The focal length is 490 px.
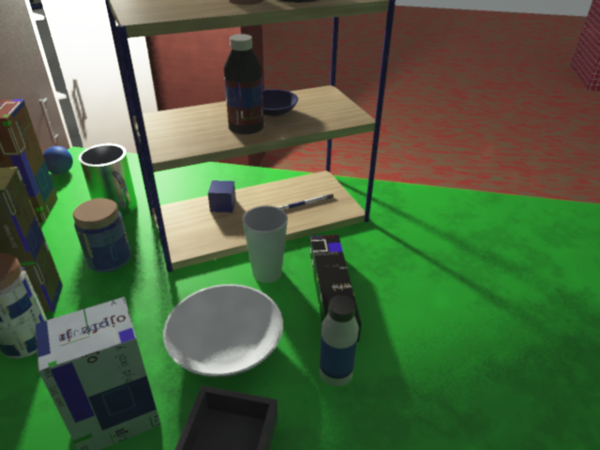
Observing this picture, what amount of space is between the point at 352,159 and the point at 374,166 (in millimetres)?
1575

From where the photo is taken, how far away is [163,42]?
1865 millimetres

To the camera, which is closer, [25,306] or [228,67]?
[25,306]

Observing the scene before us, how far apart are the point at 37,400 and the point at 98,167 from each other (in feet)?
1.264

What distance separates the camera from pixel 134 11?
1.980 feet

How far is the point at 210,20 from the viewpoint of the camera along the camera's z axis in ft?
1.934

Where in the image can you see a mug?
[109, 175]

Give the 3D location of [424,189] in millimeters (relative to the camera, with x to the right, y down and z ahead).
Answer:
(245, -69, 975)

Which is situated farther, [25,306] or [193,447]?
[25,306]

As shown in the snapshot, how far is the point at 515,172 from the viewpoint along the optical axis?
7.523ft

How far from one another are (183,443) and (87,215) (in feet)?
1.227

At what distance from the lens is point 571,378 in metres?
0.629

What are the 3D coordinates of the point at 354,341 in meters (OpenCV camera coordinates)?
(0.064, 0.136, 0.577)

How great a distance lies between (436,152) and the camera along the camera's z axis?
2442 mm

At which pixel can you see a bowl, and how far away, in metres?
(223, 330), 0.680 metres

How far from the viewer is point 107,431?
535mm

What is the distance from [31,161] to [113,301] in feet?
1.470

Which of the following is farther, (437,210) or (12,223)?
(437,210)

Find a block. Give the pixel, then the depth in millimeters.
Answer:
(221,196), 862 millimeters

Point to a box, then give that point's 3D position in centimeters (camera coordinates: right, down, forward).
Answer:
[97,375], at (-19.8, 14.7, 48.3)

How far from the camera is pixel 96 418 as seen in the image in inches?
20.32
